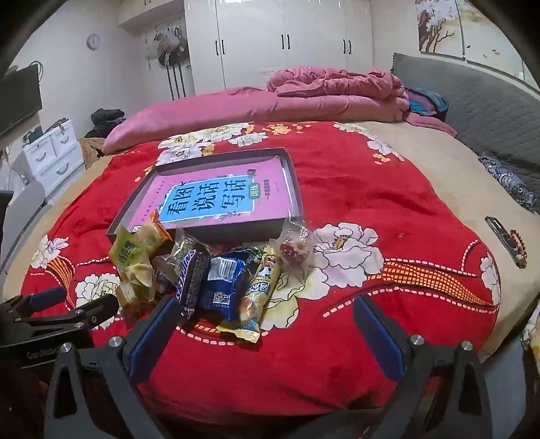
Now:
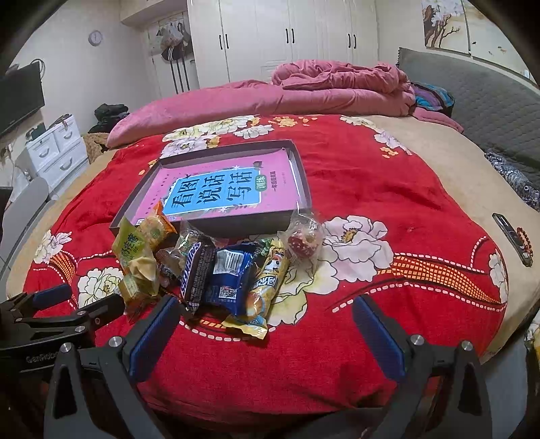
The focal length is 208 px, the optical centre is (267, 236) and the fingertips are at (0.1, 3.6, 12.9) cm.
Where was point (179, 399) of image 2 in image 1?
[173, 400]
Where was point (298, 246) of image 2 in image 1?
[289, 254]
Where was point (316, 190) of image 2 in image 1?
[308, 198]
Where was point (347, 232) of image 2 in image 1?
[337, 239]
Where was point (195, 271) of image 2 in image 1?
[190, 277]
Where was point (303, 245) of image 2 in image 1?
[295, 252]
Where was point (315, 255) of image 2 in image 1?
[306, 261]
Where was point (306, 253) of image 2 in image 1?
[297, 260]
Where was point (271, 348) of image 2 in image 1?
[263, 351]
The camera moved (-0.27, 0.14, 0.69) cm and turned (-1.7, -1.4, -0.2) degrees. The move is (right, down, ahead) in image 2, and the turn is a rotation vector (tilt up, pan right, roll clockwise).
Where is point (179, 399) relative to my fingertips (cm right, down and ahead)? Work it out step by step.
In image 1: (173, 400)
Lens distortion: too large to triangulate
Depth ≈ 12.8 cm
Right of the camera ≈ -7.8 cm
Down from the camera ≈ 14.3 cm
From the fingertips = (right, down, depth) − fingertips = (-7.8, 14.3, 12.8) − (0.1, 3.6, 12.9) = (-7.9, 10.7, -0.1) cm
Would the fingertips close on that exact spot? no
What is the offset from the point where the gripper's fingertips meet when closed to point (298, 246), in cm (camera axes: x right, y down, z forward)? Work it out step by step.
In image 1: (289, 254)
Lens distortion: small
Corrected for the turn = (289, 254) rotated by (1.7, 1.4, 0.2) degrees = (294, 248)
Parallax in x = 294 − 298 = -4 px, too small to triangulate
Depth ≈ 19.9 cm
Right of the camera = (x − centre x) × depth / focal length = (298 − 267) × 19.9 / 208 = 3.0 cm
Down from the camera = (y − centre y) × depth / focal length = (246 − 236) × 19.9 / 208 = 1.0 cm
From the fingertips = (right, down, depth) − fingertips = (3.0, 1.0, 19.9) − (0.1, 3.6, 12.9) = (2.9, -2.6, 7.0) cm
Would the fingertips close on that exact spot? no
